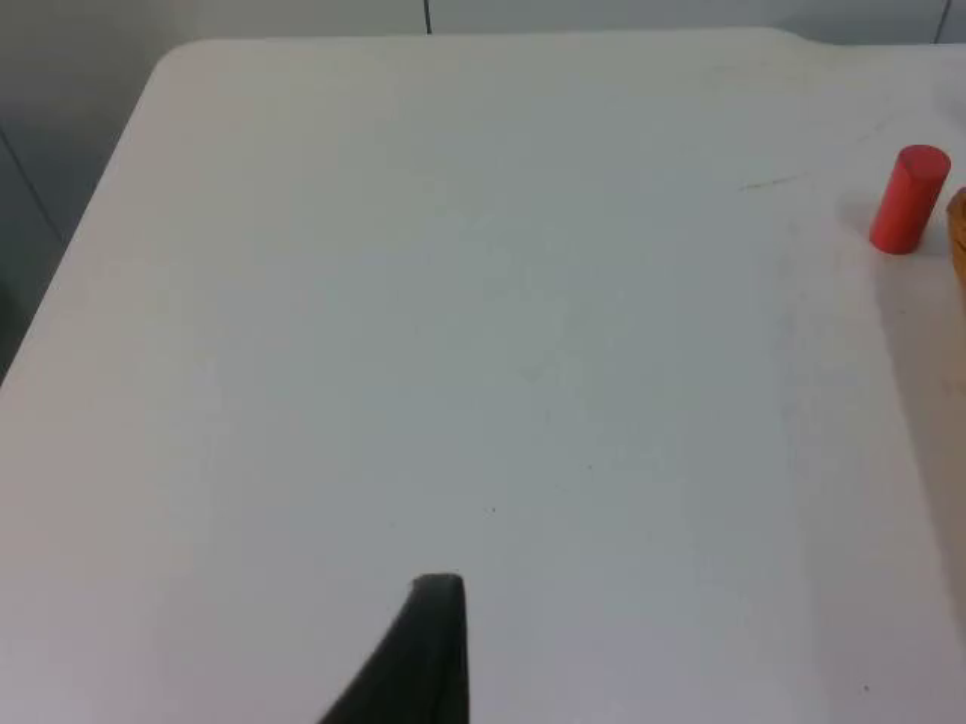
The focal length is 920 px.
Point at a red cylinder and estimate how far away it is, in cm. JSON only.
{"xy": [909, 198], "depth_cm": 54.6}
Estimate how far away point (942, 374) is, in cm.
51.0
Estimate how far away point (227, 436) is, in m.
0.506
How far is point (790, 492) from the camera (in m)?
0.465
